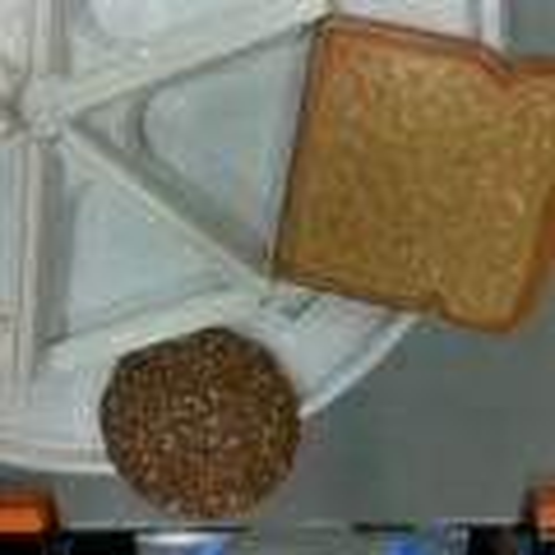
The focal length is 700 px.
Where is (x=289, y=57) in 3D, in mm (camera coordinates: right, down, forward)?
(-3, -73, 212)

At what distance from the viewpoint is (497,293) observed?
0.706ft

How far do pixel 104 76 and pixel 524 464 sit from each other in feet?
0.94

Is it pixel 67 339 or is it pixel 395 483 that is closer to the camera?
pixel 67 339

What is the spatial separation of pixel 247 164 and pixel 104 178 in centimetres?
4.5

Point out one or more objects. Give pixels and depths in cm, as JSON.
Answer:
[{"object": "dark-brown patty", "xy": [201, 418], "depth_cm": 25.4}, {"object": "white divided round tray", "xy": [173, 127], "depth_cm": 22.2}, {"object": "bread slice", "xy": [418, 173], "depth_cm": 20.6}]

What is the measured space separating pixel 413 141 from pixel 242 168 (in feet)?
0.18

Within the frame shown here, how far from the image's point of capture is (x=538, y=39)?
290 millimetres

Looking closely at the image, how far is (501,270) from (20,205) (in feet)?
0.48

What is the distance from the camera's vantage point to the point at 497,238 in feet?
0.69

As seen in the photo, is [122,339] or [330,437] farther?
[330,437]

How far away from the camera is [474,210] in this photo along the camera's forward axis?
207 mm

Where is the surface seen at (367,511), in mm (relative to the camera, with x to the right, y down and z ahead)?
(37, 118, 390)

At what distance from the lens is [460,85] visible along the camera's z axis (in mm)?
195

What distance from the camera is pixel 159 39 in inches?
8.24

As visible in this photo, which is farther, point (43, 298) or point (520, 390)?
point (520, 390)

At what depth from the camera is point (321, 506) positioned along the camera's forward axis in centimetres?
39.0

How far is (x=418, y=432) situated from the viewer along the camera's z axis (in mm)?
368
